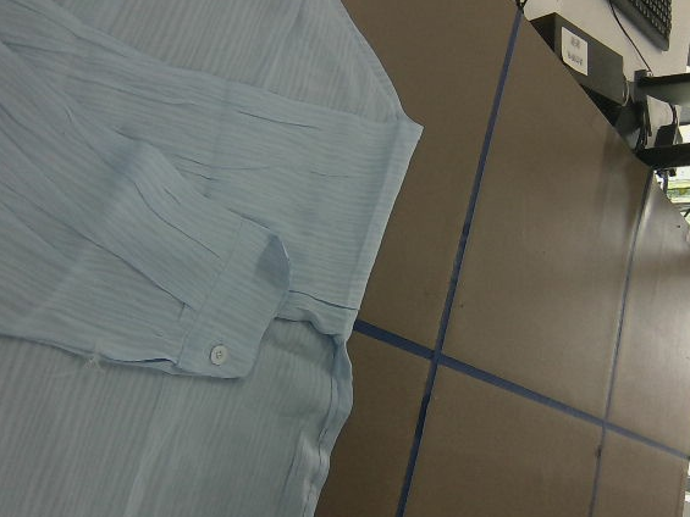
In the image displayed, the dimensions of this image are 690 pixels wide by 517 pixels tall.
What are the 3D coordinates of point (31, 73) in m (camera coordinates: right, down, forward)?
(-0.167, -0.098, 0.301)

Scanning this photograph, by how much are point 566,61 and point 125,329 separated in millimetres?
725

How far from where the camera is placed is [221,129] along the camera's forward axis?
1.245 ft

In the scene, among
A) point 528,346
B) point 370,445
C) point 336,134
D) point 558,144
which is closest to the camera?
point 336,134

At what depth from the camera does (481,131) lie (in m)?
0.588

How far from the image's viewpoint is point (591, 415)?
30.30 inches

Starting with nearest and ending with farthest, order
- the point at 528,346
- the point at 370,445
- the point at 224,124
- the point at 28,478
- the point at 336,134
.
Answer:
1. the point at 28,478
2. the point at 224,124
3. the point at 336,134
4. the point at 370,445
5. the point at 528,346

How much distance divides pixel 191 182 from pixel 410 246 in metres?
0.221

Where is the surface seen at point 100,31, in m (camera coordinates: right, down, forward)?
(-0.141, -0.131, 0.327)

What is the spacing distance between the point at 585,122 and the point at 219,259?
58.1cm

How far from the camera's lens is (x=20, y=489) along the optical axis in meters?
0.298

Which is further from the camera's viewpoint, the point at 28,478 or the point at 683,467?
the point at 683,467

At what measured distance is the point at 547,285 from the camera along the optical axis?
2.243 feet

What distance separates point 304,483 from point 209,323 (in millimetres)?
150

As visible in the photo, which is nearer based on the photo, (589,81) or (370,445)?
(370,445)

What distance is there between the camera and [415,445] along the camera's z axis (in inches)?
20.46

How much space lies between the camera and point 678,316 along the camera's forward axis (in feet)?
3.301

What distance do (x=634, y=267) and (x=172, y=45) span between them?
76.5 centimetres

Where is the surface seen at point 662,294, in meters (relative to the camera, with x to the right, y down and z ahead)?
(0.535, 0.061, 0.953)

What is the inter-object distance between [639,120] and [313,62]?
779mm

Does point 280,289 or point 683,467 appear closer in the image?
point 280,289

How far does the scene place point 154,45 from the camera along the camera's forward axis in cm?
34.9

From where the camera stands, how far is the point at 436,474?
54.1 cm
